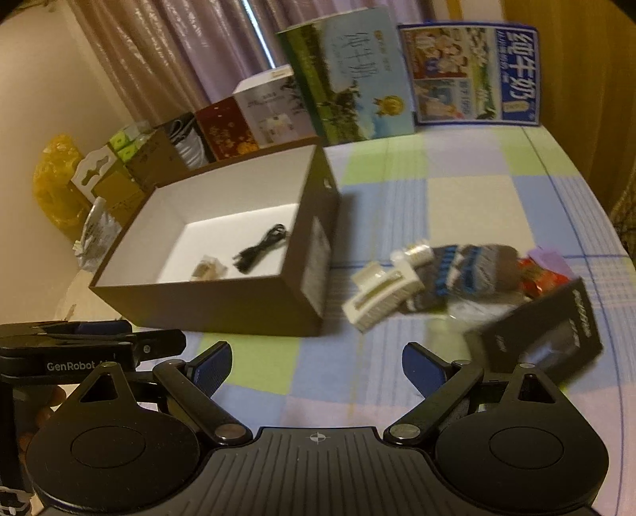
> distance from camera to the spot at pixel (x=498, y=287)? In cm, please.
23.6 cm or so.
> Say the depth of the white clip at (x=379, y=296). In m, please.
About 0.297 m.
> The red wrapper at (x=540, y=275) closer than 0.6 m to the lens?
yes
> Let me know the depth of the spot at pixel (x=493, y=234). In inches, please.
Its depth is about 13.1 in.
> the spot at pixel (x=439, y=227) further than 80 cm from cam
no
